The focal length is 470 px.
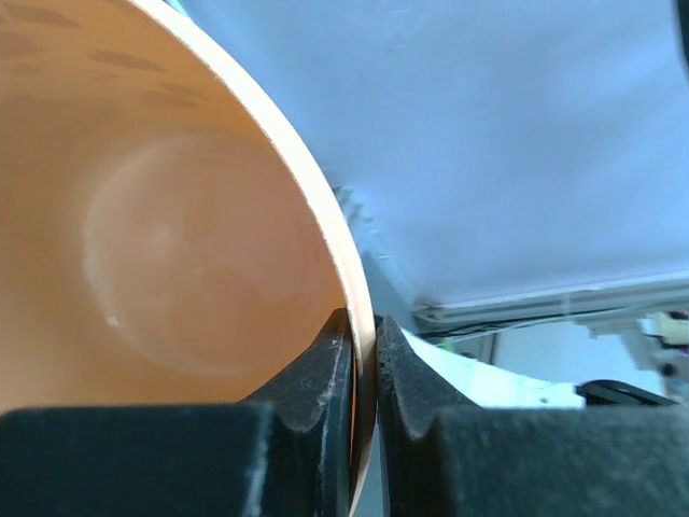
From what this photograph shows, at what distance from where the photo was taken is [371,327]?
117 millimetres

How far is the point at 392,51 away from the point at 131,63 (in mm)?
425

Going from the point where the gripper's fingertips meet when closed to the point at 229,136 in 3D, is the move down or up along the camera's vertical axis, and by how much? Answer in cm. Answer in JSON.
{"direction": "up", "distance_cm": 6.7}

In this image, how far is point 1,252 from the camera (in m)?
0.190

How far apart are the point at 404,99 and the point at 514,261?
0.985ft

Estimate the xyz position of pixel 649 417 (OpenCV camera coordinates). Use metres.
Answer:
(0.022, 0.012, 0.032)

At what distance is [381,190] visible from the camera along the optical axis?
67.2cm

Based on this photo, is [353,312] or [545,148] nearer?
[353,312]

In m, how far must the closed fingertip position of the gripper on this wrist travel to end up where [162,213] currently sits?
0.104

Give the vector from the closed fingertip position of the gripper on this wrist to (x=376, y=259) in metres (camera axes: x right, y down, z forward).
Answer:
(0.044, -0.019, 0.586)

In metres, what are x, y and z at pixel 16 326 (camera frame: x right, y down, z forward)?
(-0.129, 0.027, 0.190)

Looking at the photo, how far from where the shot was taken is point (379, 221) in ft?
2.367

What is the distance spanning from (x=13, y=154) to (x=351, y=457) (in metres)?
0.167

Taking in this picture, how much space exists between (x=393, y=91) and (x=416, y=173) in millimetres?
123

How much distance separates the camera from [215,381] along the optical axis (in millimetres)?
201

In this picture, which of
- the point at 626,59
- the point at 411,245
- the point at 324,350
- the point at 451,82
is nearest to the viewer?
the point at 324,350

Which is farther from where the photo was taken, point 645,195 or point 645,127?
point 645,195

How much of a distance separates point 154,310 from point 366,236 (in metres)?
0.533

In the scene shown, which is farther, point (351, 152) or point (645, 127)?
point (351, 152)

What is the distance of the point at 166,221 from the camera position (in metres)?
0.199

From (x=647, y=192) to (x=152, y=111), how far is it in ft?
1.888

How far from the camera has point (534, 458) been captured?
3.1cm

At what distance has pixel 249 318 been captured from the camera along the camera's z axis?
0.646 ft

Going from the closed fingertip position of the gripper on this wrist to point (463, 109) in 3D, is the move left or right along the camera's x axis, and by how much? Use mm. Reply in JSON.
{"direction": "right", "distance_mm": 134}

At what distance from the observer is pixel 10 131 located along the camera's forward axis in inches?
6.77

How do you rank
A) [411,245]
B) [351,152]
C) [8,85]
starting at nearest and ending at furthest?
[8,85]
[351,152]
[411,245]

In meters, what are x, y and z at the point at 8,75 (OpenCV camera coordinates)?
(-0.108, -0.059, 0.155)
